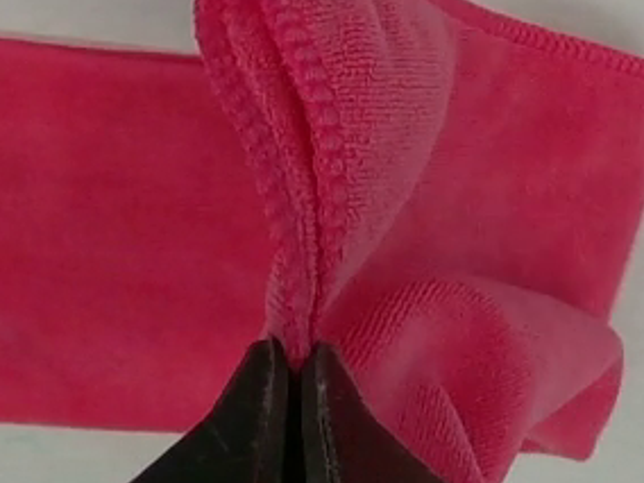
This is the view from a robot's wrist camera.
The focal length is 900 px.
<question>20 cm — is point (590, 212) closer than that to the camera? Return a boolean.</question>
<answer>False</answer>
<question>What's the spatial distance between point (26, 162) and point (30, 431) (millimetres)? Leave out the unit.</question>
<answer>109</answer>
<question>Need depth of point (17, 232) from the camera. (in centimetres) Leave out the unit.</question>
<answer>29.8</answer>
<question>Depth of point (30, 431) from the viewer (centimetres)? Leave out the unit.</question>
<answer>33.6</answer>
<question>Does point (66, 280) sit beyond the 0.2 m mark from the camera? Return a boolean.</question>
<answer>True</answer>
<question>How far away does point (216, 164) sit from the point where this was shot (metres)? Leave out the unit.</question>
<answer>0.302</answer>
